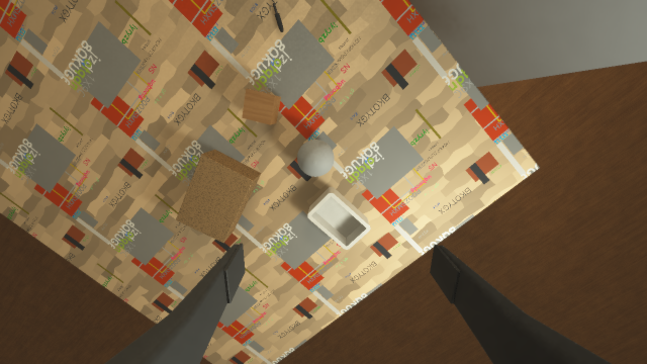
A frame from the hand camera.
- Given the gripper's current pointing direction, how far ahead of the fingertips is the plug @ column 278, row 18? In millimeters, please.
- 299 mm
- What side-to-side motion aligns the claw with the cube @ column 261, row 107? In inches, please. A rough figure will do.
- 4 in left
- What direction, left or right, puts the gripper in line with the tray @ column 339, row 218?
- right
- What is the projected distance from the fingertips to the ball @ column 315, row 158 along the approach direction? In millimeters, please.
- 246 mm
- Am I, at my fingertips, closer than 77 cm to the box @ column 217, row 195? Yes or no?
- yes
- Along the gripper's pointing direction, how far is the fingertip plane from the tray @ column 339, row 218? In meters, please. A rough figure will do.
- 0.30 m
